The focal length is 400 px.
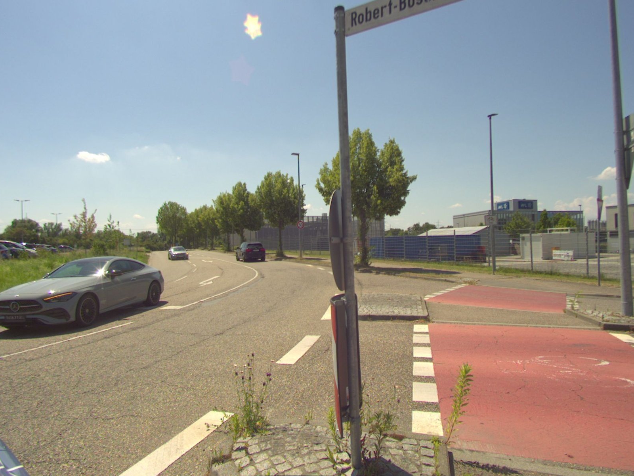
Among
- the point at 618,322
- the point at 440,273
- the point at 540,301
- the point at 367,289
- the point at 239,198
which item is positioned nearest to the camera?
the point at 618,322

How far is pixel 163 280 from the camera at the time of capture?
37.8ft

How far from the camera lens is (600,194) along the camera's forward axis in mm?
13903

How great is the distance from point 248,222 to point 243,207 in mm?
2143

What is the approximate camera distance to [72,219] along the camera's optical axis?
28.2 metres

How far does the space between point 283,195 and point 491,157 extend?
17783mm

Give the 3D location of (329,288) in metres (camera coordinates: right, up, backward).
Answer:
(0.42, -1.73, -13.95)

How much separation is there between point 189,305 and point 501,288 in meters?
10.4

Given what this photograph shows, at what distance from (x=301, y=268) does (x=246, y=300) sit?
14.0 metres

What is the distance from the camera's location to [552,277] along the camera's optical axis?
56.6 ft

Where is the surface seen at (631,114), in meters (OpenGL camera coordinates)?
(5.09, 1.96, -6.70)

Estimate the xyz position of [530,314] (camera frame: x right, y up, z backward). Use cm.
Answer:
(408, -142, -781)

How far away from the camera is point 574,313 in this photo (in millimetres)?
7671

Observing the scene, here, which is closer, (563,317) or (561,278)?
(563,317)

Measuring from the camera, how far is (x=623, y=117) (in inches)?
268

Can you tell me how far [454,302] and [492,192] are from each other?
462 inches

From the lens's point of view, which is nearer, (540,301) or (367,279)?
(540,301)

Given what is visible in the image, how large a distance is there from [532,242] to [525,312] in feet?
145

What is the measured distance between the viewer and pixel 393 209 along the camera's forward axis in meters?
21.2

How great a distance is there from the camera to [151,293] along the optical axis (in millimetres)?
10872

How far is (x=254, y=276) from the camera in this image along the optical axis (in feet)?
68.8

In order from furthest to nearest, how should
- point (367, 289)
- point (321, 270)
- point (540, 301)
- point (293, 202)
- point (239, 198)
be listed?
point (239, 198)
point (293, 202)
point (321, 270)
point (367, 289)
point (540, 301)

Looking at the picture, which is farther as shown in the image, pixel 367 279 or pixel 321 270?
pixel 321 270
